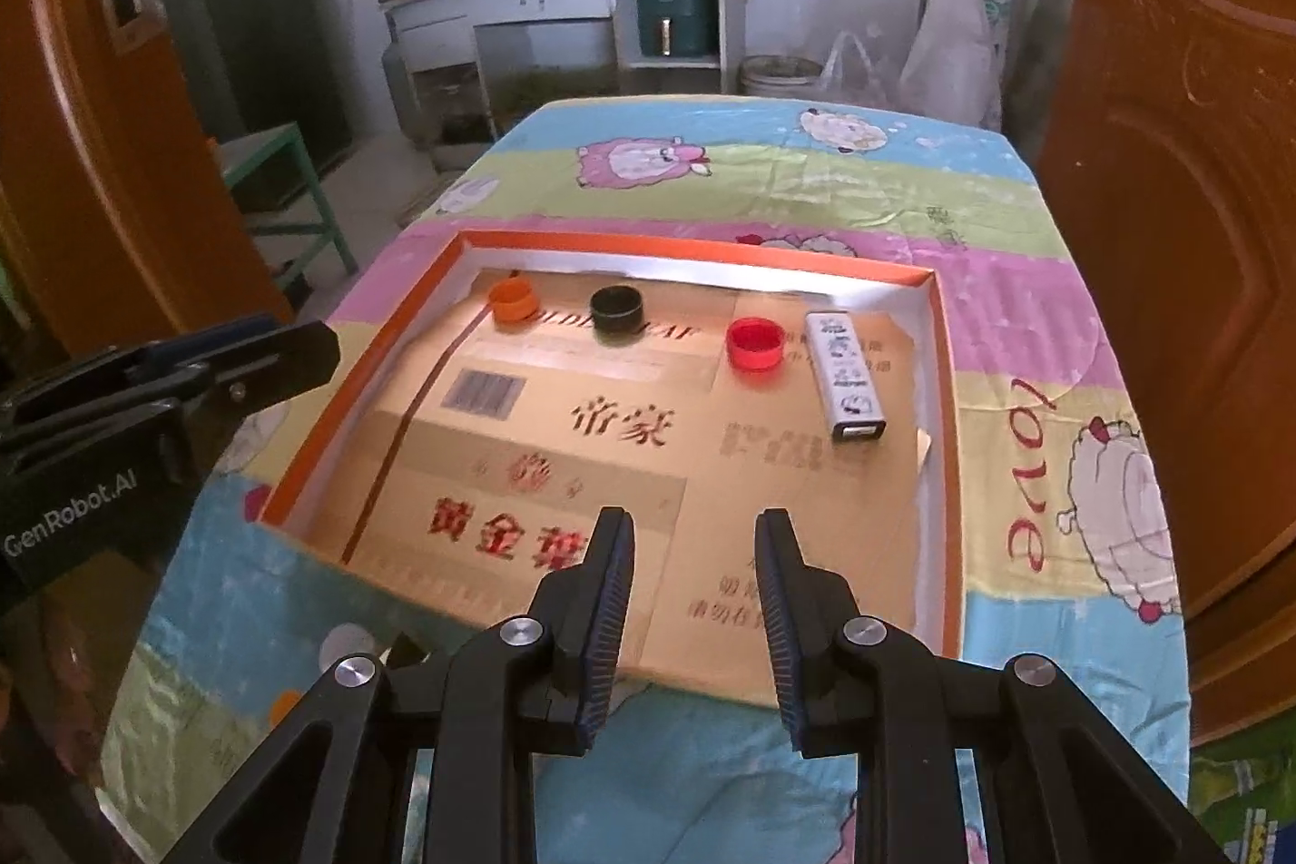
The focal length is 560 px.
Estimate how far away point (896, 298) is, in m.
0.302
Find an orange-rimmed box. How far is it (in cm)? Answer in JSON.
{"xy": [388, 493], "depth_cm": 23.9}
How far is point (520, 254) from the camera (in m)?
0.344
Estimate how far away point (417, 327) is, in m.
0.308
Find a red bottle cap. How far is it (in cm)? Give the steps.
Position in the image: (756, 341)
Edges: (726, 344), (783, 344)
Apparent size = 783 − 726 = 57 px
True size ≈ 3.0 cm
Distance from the camera = focal length × true size / apparent size = 560 × 3.0 / 57 = 29.5 cm
